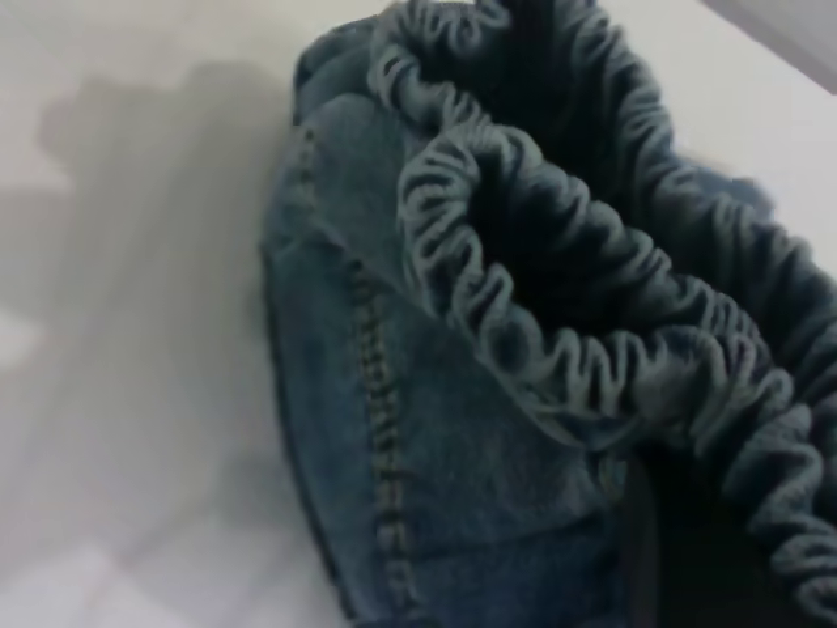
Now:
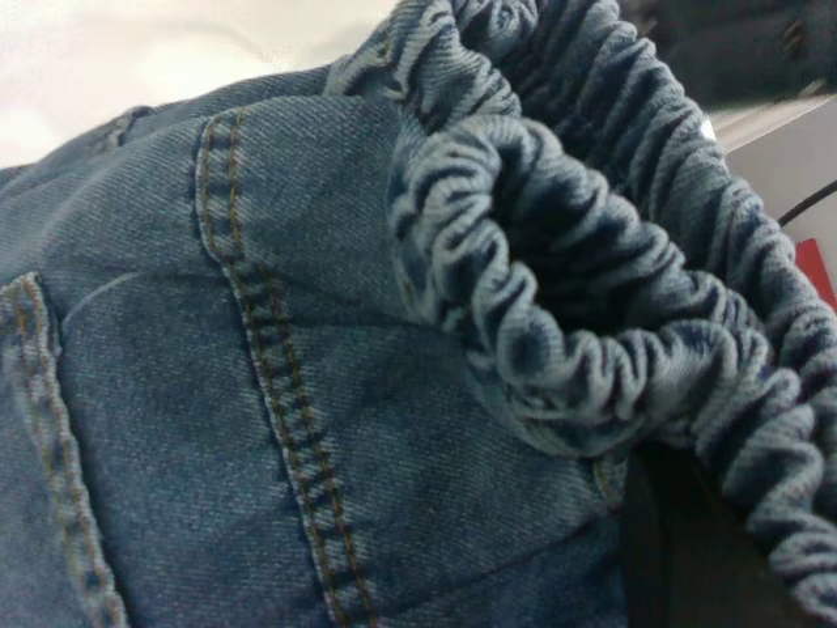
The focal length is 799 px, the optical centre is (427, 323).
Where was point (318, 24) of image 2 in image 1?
[732, 101]
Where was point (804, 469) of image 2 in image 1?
moved
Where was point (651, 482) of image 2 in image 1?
on the gripper
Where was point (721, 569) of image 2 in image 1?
on the gripper
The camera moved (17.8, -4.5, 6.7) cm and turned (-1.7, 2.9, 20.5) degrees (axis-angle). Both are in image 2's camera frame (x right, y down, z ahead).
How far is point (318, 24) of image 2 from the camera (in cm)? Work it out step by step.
In image 1: (732, 101)
Lens distortion: small
With the camera's turn undone = (732, 101) rotated by (1.7, -2.9, -20.5) degrees = (590, -6)
Shift in x = 590 - 318 = 272 px
Pixels from centre = 590 - 427 = 163 px
Depth = (focal length * move right - pixels from centre * move ahead) / shift = (799 * 17.8 - 163 * 6.7) / 272 = (14222.2 - 1092.1) / 272 = 13130.1 / 272 = 48.3 cm
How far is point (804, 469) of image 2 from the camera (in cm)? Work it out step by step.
In image 1: it moved, so can't triangulate
Depth ~ 11.1 cm
